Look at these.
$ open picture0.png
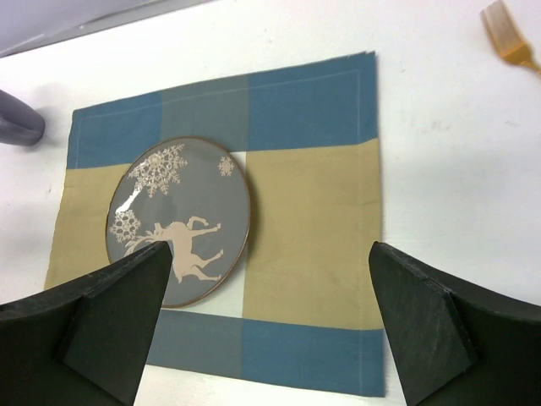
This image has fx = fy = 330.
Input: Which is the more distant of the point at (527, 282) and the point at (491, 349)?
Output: point at (527, 282)
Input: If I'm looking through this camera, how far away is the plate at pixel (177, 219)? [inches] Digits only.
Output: 16.7
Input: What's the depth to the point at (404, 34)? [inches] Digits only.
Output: 14.8
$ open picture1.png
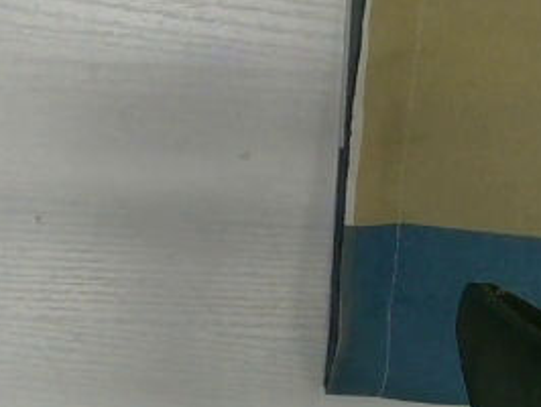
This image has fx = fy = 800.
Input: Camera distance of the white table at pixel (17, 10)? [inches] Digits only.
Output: 10.2
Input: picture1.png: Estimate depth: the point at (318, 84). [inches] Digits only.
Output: 10.7
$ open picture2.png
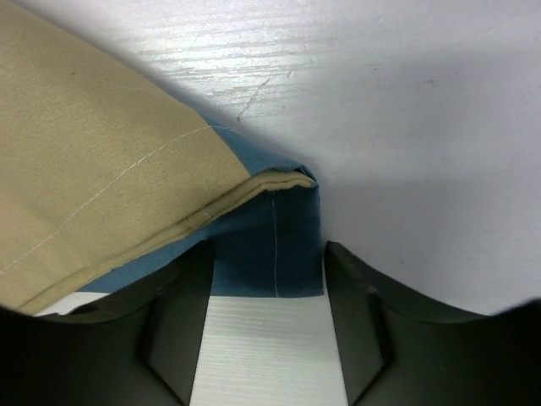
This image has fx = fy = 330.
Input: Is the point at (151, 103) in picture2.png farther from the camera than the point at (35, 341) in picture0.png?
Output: Yes.
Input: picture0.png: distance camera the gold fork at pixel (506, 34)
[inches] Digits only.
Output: 13.0
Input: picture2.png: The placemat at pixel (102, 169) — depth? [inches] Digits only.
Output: 4.9
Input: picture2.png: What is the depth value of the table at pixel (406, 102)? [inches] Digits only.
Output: 4.9
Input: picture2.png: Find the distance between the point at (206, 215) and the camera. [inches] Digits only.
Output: 5.0
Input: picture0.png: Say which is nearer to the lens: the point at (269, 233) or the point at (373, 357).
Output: point at (373, 357)
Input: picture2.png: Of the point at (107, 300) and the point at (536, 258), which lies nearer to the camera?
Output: point at (107, 300)
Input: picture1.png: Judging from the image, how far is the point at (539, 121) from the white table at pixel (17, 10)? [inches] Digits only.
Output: 7.1
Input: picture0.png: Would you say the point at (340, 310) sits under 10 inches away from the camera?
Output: No.
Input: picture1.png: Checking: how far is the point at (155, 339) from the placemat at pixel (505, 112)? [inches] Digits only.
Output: 5.8
